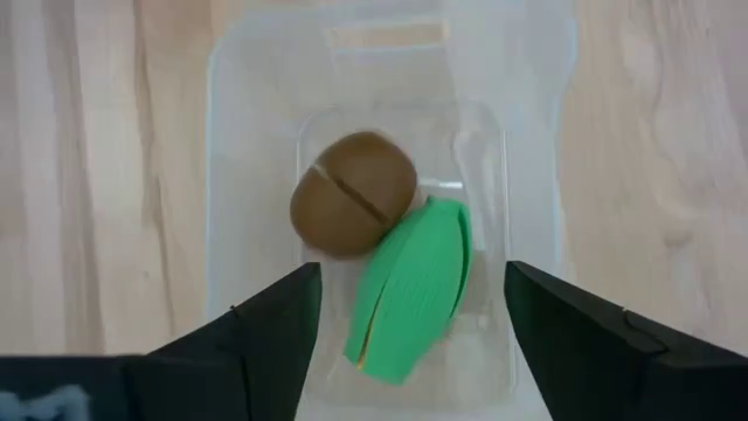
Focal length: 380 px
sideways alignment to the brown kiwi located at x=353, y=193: 0.021 m to the left.
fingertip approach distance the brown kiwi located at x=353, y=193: 0.074 m.
